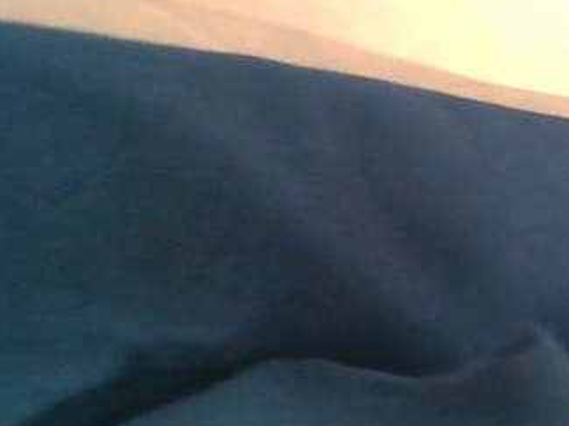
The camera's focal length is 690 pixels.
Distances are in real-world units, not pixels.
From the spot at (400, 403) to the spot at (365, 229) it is 1.6 in.
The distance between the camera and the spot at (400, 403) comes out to 6.1 in.
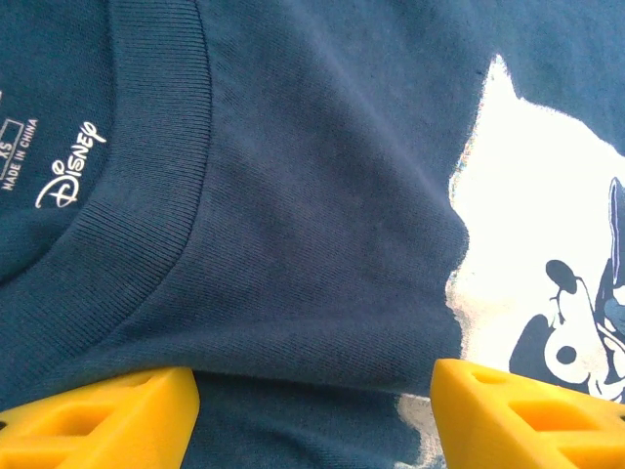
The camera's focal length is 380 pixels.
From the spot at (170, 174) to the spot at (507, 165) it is 4.6 in.
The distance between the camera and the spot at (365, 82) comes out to 4.6 in.
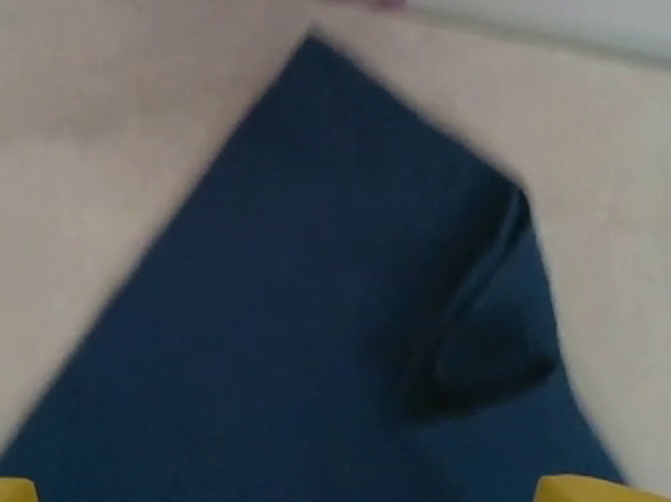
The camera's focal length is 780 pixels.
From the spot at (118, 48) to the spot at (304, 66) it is 1.9 in.
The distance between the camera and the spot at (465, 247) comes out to 7.8 in.
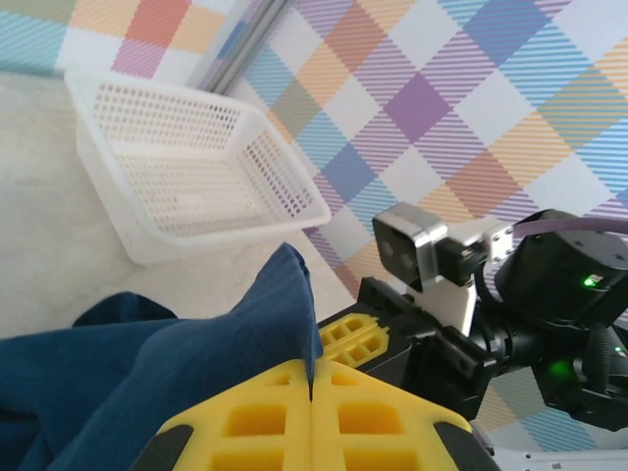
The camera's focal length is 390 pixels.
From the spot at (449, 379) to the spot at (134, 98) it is 20.3 in.
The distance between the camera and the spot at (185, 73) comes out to 30.0 in.
